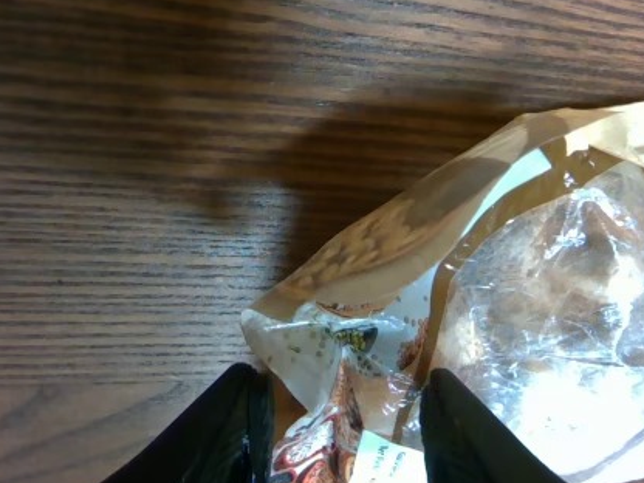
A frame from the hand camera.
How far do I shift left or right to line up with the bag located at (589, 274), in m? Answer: About 0.055 m to the right.
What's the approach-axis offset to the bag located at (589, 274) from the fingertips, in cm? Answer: It's 2.3 cm.
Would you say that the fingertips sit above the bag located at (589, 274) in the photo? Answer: No.
